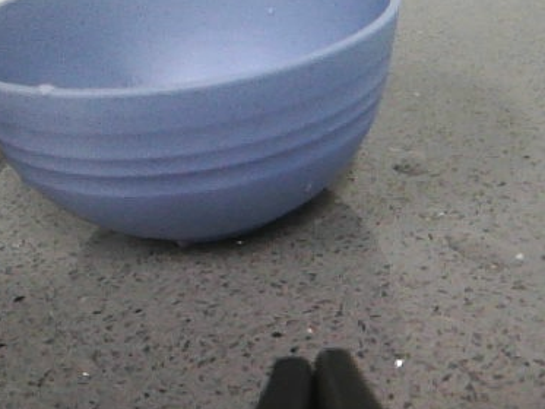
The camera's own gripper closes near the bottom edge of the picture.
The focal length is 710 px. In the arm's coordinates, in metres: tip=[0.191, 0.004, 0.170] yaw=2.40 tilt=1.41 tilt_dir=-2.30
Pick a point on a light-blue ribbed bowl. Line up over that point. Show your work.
Light-blue ribbed bowl: at (181, 97)
Where the gripper would land: below the picture
Error right in the picture ≈ -0.030 m
Error up in the picture ≈ 0.083 m
Picture right, in the arm's axes = (cos(yaw), sin(yaw)) = (cos(2.40), sin(2.40)) = (-0.737, 0.675)
Picture up, in the arm's axes = (-sin(yaw), cos(yaw)) = (-0.675, -0.737)
Move = error right × picture right + error up × picture up = -0.030 × (-0.737, 0.675) + 0.083 × (-0.675, -0.737) = (-0.034, -0.081) m
Target = tip + move = (0.191, 0.004) + (-0.034, -0.081) = (0.157, -0.077) m
Distance to move = √((-0.034)² + (-0.081)²) = 0.088 m
Lined up to begin with (within 0.02 m)? 0.088 ≥ 0.02, so no
